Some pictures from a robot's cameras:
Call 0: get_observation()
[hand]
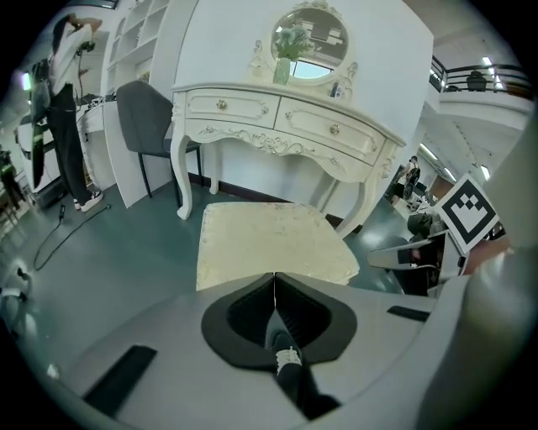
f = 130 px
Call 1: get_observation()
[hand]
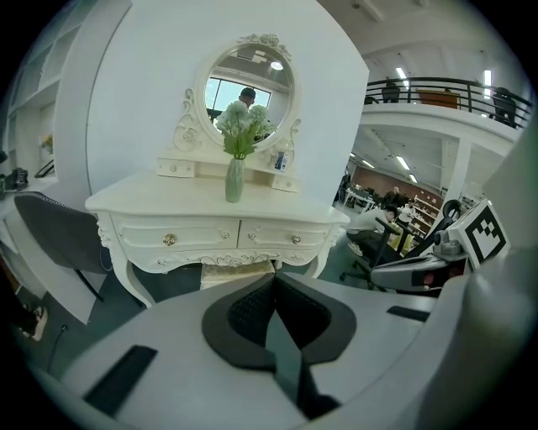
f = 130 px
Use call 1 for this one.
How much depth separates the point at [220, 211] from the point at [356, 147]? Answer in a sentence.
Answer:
The point at [356, 147] is 312.9 centimeters farther back.
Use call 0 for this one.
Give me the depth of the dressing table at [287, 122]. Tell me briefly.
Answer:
Depth: 38.3 centimeters.
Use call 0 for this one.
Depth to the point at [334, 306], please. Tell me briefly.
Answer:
Around 5.6 centimeters.
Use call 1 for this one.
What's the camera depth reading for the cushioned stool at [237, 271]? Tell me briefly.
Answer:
About 53.7 centimeters.
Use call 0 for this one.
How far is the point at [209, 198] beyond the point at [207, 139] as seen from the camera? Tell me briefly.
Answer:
About 55.2 centimeters further away.
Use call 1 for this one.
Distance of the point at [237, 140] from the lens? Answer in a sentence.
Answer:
It's roughly 30.6 centimeters from the lens.
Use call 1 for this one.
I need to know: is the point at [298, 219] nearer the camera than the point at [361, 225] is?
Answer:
yes
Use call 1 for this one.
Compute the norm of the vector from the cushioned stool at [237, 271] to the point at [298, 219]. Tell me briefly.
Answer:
Roughly 36.8 centimeters.
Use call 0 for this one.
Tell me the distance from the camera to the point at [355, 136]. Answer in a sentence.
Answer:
The camera is 33.8 centimeters from the point at [355, 136].
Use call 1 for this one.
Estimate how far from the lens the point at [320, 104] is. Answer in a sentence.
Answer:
It's roughly 63.4 centimeters from the lens.
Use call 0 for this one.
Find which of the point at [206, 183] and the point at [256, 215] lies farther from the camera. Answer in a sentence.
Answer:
That would be the point at [206, 183].
